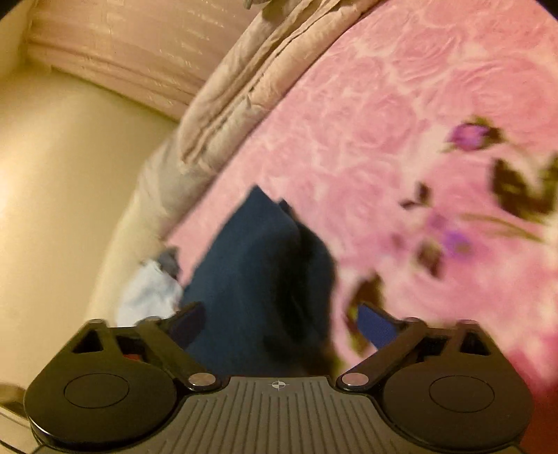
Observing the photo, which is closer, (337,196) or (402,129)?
(402,129)

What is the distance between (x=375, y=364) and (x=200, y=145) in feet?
2.581

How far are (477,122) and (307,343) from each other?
9.48 inches

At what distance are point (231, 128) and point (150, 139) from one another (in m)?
1.350

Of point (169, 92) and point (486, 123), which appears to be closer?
point (486, 123)

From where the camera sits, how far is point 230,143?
688mm

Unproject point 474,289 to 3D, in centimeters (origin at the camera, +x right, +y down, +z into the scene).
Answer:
(11.9, 2.8, 12.6)

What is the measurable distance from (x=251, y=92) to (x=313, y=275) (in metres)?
0.549

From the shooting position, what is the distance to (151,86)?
1.528 metres

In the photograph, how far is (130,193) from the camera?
1384 mm

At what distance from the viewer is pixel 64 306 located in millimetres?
899

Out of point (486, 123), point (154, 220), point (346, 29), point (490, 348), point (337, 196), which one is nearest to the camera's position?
point (490, 348)

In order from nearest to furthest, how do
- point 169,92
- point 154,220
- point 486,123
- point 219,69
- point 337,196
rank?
point 486,123 < point 337,196 < point 219,69 < point 154,220 < point 169,92

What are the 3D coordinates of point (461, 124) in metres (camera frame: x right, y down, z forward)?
(0.153, -0.101, 0.164)

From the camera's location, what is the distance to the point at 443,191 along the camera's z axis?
0.168 metres

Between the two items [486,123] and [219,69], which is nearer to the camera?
[486,123]

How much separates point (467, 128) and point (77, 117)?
2.052m

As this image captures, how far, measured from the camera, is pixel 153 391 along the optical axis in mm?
49

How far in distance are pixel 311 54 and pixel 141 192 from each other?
0.973 metres

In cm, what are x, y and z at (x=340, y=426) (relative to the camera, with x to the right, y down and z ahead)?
(1.2, 3.7, 4.3)

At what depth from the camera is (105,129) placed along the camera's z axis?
1387 mm

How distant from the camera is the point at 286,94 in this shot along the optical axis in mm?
565

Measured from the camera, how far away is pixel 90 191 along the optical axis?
3.937ft
